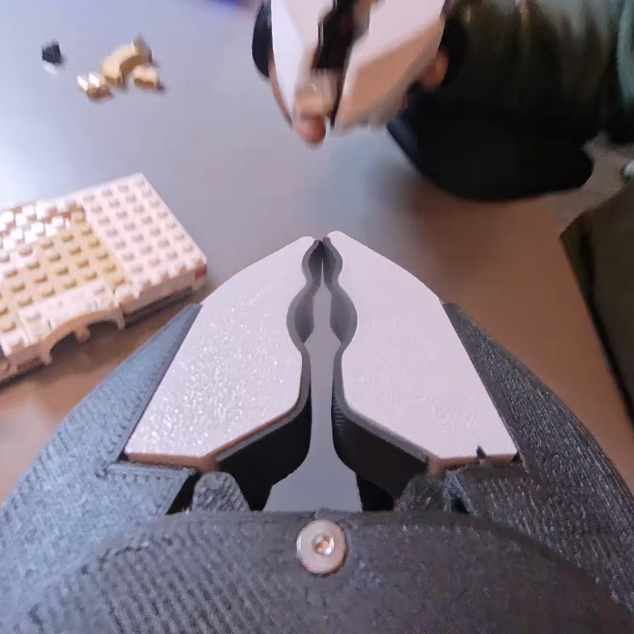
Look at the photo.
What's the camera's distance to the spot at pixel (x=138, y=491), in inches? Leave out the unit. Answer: 2.5
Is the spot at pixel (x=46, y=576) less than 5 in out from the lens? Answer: Yes.
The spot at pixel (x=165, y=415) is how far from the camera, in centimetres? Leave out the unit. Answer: 7.3
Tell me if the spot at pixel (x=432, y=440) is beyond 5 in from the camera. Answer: No.
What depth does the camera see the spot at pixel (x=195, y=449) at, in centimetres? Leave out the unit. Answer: 6.8
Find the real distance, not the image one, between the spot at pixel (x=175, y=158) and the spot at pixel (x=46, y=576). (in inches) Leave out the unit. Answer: 9.4
